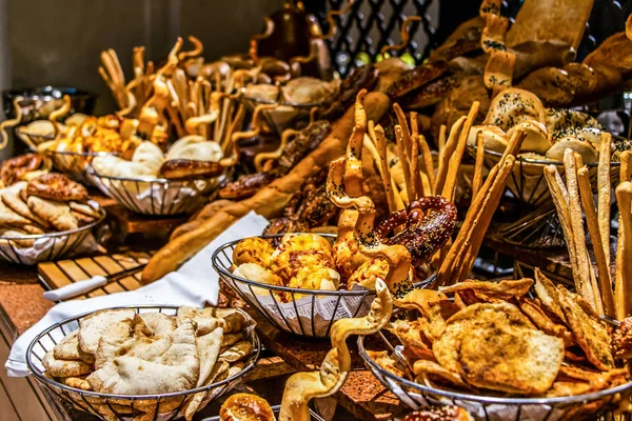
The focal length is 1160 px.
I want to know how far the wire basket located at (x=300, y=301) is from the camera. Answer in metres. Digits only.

1.31

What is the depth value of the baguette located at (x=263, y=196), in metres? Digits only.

1.75

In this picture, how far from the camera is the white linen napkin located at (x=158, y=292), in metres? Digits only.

1.63

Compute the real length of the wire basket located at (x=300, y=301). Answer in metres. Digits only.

0.24

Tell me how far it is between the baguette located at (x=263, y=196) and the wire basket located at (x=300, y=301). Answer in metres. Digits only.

0.46

